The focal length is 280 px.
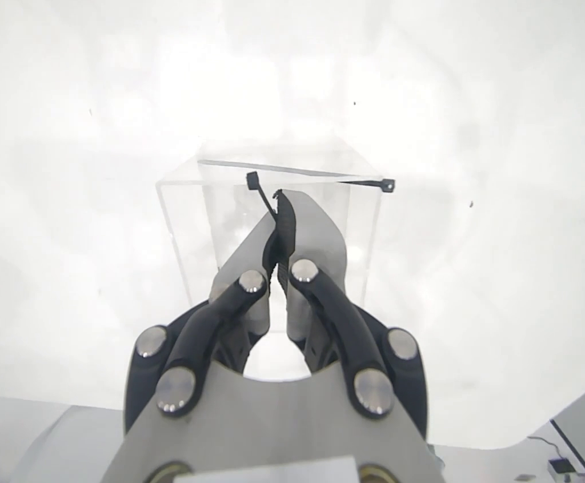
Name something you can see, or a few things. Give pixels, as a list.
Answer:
- clear box [182, 246]
- loose tie [302, 172]

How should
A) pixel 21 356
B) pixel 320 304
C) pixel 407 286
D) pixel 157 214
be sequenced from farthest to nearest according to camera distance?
pixel 21 356, pixel 407 286, pixel 157 214, pixel 320 304

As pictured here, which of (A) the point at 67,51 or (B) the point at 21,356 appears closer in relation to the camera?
(A) the point at 67,51

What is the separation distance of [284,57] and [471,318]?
22.4cm

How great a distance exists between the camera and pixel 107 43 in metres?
0.103

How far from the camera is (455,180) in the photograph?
0.473 feet

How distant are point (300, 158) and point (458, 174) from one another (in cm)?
8.8

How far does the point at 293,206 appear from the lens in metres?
0.108

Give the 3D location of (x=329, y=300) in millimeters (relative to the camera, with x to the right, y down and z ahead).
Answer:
(11, 16, 78)

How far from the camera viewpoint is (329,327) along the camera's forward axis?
74mm

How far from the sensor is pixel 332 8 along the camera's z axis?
0.097 m

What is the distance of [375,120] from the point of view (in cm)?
12.5

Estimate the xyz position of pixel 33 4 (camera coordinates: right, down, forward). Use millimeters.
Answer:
(-112, -102, 94)

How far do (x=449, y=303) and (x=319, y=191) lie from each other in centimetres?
13.5

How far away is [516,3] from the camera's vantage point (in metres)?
0.098

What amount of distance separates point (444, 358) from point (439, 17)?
24.6 centimetres

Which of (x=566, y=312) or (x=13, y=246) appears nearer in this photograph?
(x=13, y=246)

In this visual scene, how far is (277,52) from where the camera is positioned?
0.106 m
